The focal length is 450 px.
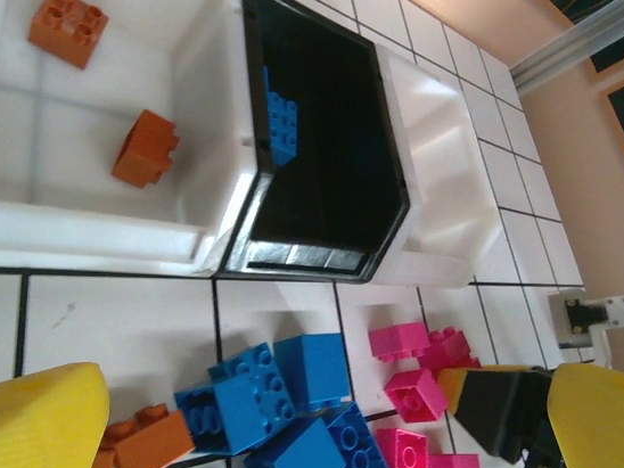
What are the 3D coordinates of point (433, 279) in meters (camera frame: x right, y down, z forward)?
(0.099, 0.037, 0.368)

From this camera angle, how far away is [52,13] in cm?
24.8

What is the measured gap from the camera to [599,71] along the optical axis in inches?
28.43

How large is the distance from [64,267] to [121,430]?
0.276 feet

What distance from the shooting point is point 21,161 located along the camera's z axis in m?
0.23

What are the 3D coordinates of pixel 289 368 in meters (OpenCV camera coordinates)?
(-0.013, 0.080, 0.272)

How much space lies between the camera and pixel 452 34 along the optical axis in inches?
26.00

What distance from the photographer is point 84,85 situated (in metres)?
0.27

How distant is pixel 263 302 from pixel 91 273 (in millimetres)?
106

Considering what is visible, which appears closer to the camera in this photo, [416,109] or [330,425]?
[330,425]

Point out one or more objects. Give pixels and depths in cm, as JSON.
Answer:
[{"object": "white tray", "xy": [436, 116], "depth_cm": 41.6}, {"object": "black tray", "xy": [322, 72], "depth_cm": 35.3}]

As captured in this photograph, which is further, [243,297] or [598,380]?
[243,297]

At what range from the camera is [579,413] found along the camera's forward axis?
3.32 inches

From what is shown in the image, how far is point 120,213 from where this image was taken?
254 mm

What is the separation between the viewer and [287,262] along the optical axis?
27.6 centimetres

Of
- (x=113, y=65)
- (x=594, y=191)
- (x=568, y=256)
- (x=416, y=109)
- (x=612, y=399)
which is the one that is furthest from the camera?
(x=594, y=191)

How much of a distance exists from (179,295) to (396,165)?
0.534ft

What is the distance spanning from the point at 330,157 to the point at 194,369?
18.2cm
